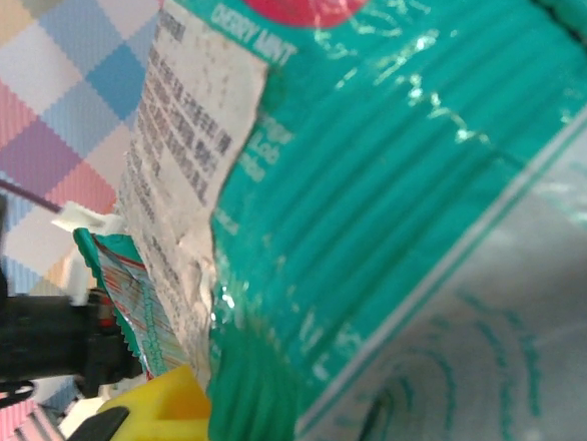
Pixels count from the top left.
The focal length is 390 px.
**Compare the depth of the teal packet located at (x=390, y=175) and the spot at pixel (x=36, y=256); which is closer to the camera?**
teal packet located at (x=390, y=175)

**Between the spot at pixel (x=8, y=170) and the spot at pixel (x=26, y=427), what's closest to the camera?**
spot at pixel (x=8, y=170)

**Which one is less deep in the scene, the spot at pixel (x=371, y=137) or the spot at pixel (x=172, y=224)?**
spot at pixel (x=371, y=137)

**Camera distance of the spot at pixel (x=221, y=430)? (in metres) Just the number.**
0.056

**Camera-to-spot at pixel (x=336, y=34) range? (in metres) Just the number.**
0.051

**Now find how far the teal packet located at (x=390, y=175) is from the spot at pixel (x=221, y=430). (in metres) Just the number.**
0.042

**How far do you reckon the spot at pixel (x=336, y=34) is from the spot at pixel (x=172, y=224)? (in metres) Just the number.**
0.041

